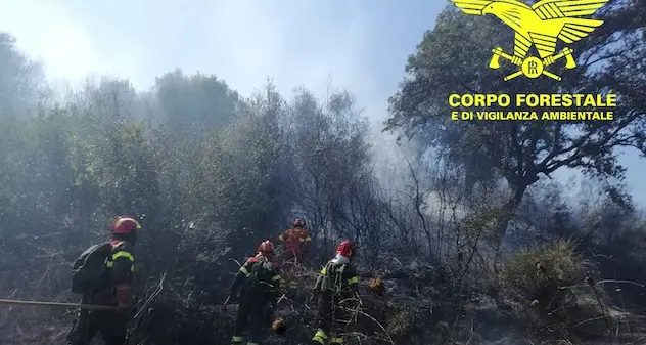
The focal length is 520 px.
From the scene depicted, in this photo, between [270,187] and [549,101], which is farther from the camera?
[549,101]

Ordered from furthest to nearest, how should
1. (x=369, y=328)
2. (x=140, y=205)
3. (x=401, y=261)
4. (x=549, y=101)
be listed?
(x=549, y=101), (x=401, y=261), (x=140, y=205), (x=369, y=328)

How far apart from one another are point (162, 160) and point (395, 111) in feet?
37.2

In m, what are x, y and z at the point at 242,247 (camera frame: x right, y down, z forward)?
(-1.85, 1.72, 12.00)

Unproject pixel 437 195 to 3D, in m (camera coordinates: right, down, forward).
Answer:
(2.81, 0.55, 12.70)

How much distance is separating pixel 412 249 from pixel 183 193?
18.5 ft

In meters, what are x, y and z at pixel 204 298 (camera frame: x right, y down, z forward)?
(-2.13, 2.27, 9.38)

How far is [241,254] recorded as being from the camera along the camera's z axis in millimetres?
11789

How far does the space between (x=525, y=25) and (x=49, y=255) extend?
516 inches

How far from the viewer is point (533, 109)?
16344 millimetres

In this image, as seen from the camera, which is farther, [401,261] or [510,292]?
[401,261]

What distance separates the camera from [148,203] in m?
9.52

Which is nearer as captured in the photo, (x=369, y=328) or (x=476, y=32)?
(x=369, y=328)

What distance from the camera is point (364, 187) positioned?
13.5 metres

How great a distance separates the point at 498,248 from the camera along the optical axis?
1076cm

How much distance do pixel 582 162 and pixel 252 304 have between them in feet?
47.3

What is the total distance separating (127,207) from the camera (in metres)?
9.56

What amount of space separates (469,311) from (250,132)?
688cm

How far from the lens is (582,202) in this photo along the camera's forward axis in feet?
70.4

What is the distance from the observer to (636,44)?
1609 centimetres

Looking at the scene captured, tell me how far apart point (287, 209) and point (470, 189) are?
5.19 metres

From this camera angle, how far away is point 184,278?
30.8ft

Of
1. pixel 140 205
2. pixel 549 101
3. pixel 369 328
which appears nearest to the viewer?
pixel 369 328
